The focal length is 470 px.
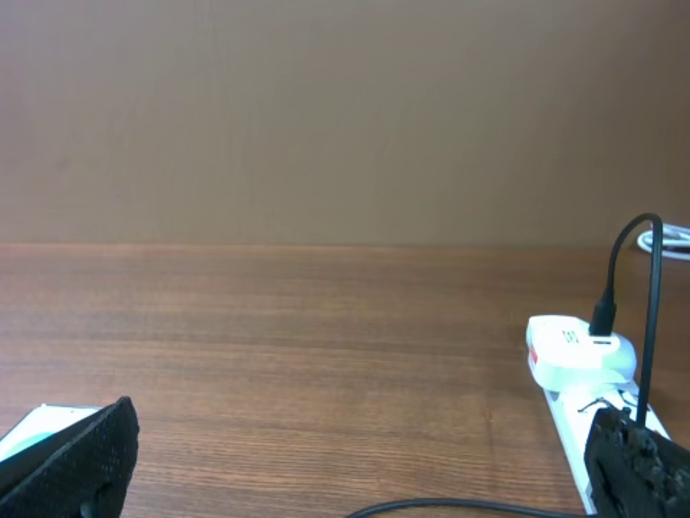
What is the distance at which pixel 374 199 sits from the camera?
2.021 ft

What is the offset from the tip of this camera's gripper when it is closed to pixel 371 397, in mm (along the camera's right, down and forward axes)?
(18, 76, 277)

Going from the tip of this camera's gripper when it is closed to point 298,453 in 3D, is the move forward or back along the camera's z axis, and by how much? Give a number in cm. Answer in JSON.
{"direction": "forward", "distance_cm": 23.0}

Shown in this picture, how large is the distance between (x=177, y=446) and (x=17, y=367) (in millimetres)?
202

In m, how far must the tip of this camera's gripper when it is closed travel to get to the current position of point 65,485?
0.052

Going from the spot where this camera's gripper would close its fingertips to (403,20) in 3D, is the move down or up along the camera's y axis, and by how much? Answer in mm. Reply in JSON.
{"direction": "up", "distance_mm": 301}

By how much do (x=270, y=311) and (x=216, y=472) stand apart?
203 mm

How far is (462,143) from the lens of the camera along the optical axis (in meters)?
0.570

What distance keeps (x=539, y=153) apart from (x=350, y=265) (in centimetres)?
27.3

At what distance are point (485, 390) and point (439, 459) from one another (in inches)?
3.25

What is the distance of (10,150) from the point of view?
0.645 meters

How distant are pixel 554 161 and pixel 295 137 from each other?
324mm

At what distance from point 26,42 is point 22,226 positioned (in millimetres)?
261

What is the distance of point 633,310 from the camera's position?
466mm

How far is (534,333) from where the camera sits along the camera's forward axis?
360mm

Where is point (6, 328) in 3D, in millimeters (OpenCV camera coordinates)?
(-349, 72, 492)

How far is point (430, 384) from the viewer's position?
38.1 cm

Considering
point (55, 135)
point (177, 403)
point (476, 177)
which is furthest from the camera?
point (55, 135)

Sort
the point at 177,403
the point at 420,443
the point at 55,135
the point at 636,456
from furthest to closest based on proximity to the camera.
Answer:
the point at 55,135 > the point at 177,403 > the point at 420,443 > the point at 636,456

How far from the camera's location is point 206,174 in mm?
628

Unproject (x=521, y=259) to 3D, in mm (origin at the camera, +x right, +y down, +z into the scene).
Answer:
(224, 1, 582)

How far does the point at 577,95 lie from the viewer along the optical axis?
53.0 cm

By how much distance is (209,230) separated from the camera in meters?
0.664

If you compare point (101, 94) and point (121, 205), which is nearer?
point (101, 94)

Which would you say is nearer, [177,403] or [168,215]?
[177,403]

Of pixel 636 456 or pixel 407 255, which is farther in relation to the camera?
pixel 407 255

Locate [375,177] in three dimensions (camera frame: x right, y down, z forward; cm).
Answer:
(4.1, -10.5, 60.3)
